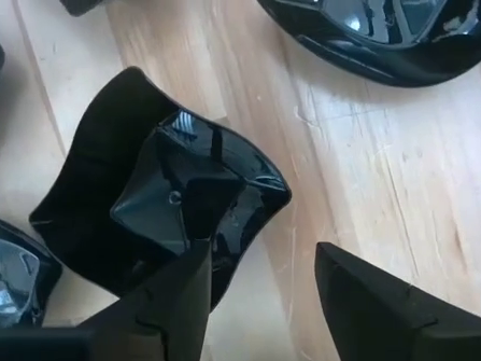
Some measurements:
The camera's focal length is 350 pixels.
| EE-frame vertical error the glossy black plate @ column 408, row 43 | Up: 6.4 cm |
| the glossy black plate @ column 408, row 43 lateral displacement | Right: 6.0 cm |
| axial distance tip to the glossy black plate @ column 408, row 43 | 5.5 cm |
